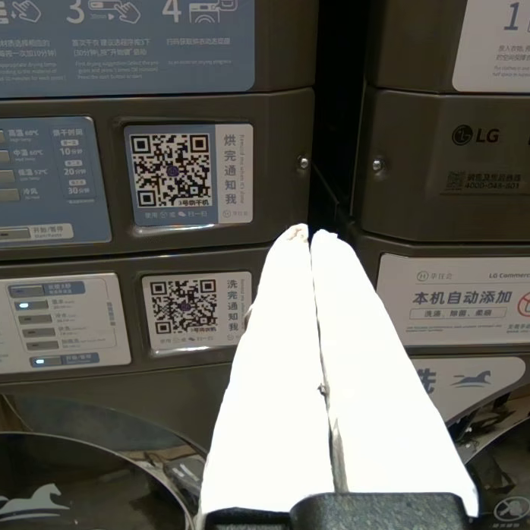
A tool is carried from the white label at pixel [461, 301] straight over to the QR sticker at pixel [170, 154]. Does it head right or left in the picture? left
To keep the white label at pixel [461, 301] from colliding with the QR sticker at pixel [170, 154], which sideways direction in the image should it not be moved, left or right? left
